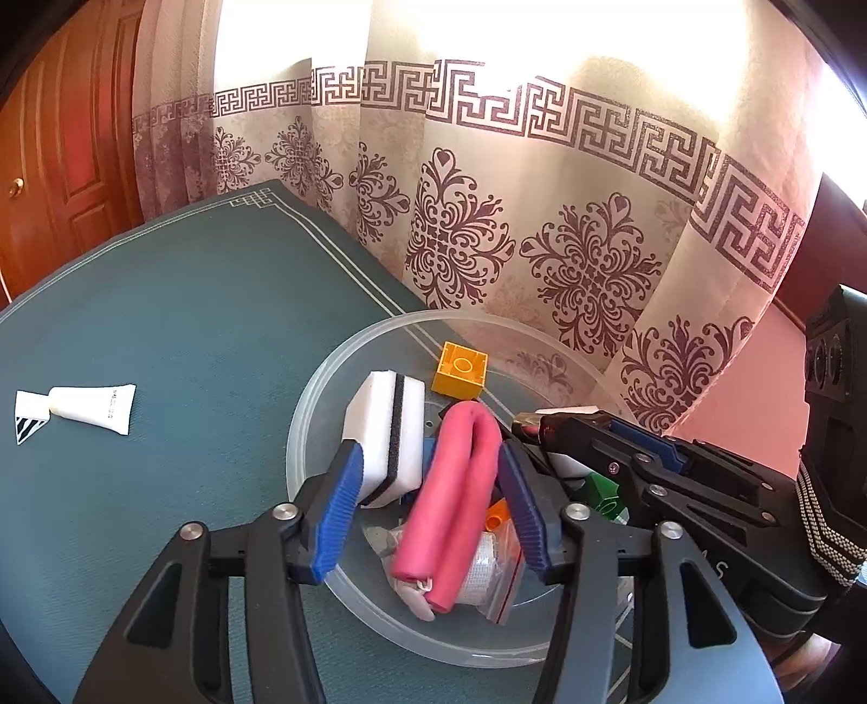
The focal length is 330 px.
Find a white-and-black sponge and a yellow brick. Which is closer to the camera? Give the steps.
White-and-black sponge: at (388, 428), depth ≈ 14.8 cm
Yellow brick: at (461, 371), depth ≈ 21.8 cm
Depths: 14.8 < 21.8
Answer: white-and-black sponge
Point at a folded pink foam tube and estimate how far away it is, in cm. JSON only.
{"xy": [455, 504], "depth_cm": 12.1}
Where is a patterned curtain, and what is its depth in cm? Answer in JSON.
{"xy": [542, 217], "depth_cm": 24.1}
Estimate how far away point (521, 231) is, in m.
0.245
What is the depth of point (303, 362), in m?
0.230
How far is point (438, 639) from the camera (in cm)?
9.7
